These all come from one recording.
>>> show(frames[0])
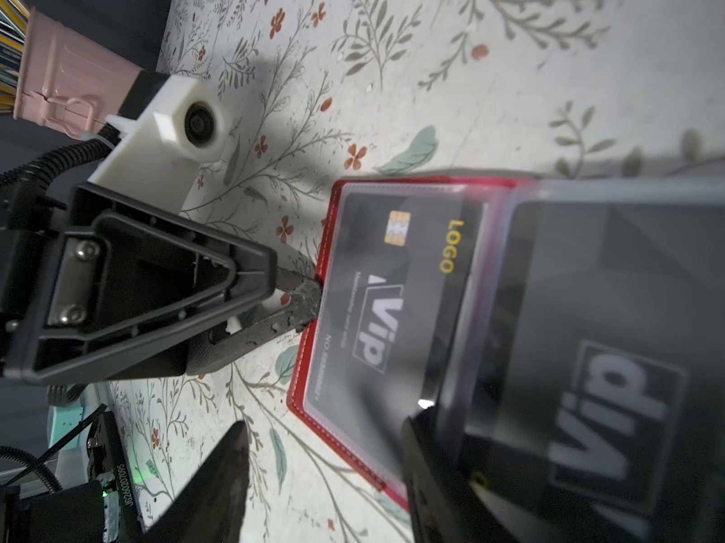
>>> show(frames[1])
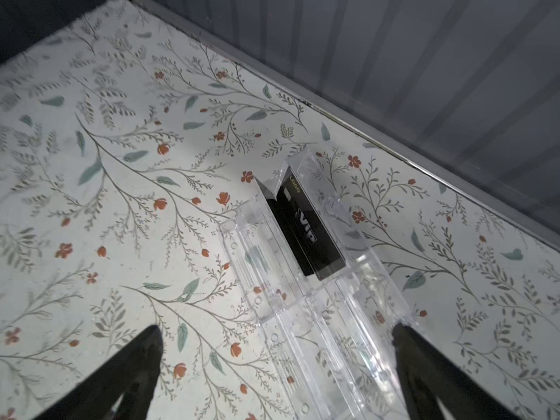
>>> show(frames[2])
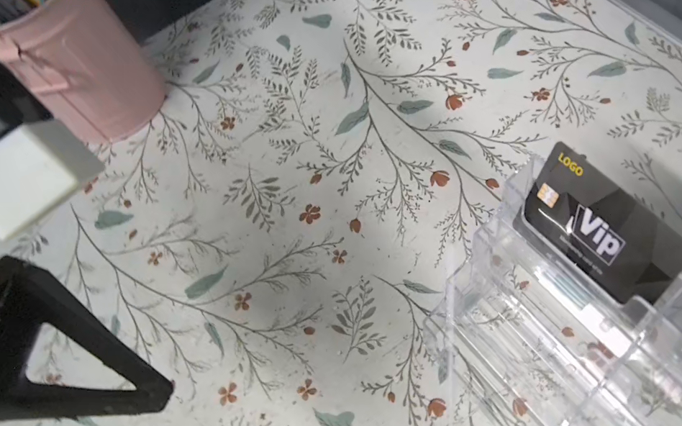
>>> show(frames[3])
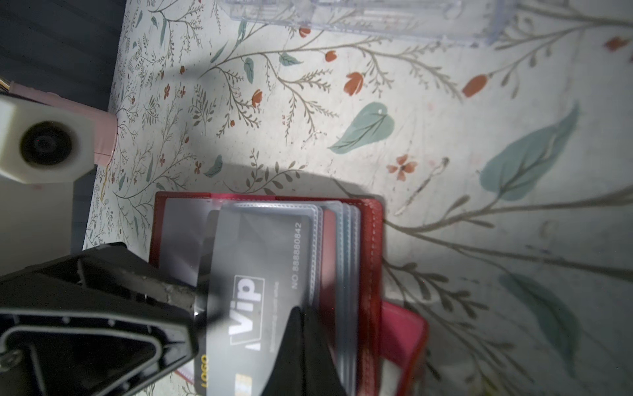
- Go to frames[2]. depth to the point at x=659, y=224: 199 mm
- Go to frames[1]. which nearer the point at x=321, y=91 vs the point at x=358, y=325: The point at x=358, y=325
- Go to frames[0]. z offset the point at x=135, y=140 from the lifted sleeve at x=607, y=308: 52 mm
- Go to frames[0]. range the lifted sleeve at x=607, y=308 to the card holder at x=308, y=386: 108 mm
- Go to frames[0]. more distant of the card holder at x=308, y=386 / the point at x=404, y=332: The card holder at x=308, y=386
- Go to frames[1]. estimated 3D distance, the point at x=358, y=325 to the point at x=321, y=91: 311 mm
